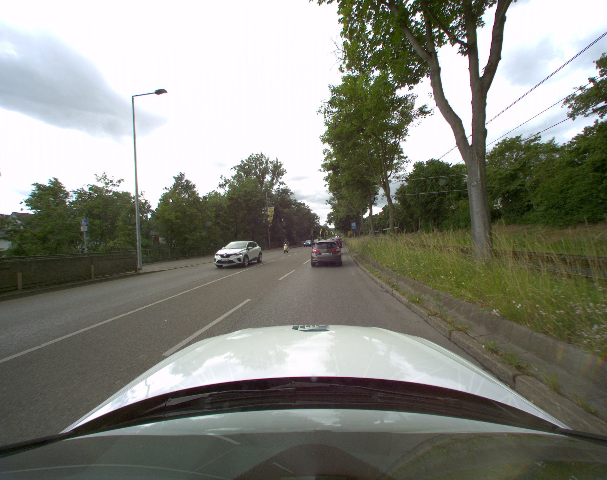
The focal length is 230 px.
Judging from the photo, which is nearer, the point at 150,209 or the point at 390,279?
the point at 390,279

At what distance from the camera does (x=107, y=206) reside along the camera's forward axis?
24312mm

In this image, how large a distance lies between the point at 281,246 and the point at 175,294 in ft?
139

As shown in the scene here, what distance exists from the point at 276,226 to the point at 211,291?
39293 mm

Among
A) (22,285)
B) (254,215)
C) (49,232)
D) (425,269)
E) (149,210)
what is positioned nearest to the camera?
(425,269)

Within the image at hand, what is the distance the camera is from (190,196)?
31.0 m

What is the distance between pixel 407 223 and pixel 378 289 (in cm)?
6411

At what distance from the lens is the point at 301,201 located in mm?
71436

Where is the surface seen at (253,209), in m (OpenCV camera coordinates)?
(-9.14, -4.83, 37.92)

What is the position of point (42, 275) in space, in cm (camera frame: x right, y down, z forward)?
(-885, 120, 757)

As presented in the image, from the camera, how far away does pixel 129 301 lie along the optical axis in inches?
233

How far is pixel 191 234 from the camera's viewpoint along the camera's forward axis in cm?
2429

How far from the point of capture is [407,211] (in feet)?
167

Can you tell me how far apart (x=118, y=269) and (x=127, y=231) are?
11.3 m

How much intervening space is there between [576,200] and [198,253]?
32347 mm

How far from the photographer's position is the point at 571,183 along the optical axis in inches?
651

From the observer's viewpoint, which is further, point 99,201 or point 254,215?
point 254,215

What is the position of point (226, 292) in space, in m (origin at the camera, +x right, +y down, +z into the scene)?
(-2.41, 1.58, 6.75)

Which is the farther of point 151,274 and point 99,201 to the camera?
point 99,201

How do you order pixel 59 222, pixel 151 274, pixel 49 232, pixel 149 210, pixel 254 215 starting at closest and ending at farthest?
pixel 151 274 < pixel 59 222 < pixel 49 232 < pixel 149 210 < pixel 254 215

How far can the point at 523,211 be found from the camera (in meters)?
21.8

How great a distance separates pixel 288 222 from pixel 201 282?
148ft

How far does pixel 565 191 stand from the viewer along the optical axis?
1652 cm
